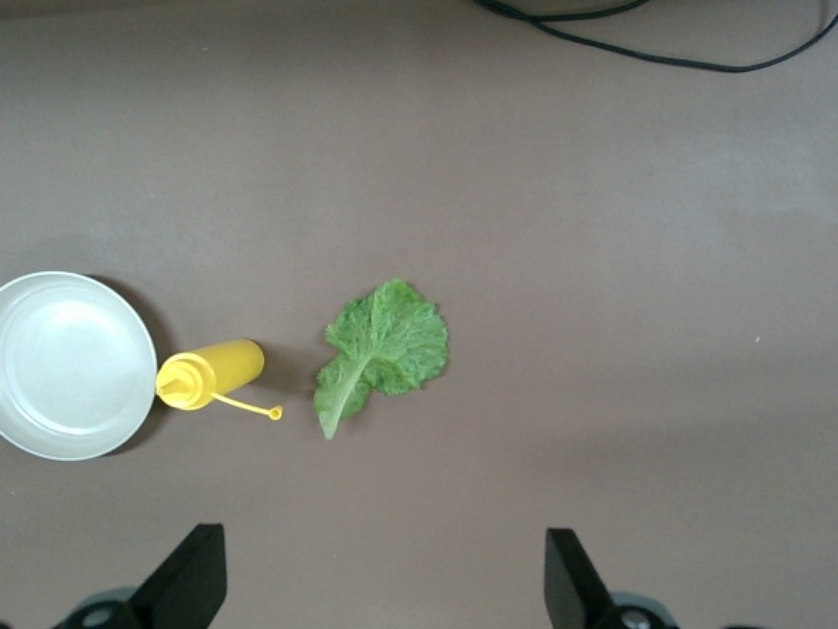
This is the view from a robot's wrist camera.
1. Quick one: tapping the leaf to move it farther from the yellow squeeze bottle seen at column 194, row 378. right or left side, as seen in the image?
Left
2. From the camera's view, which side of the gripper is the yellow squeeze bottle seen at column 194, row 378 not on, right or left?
Right
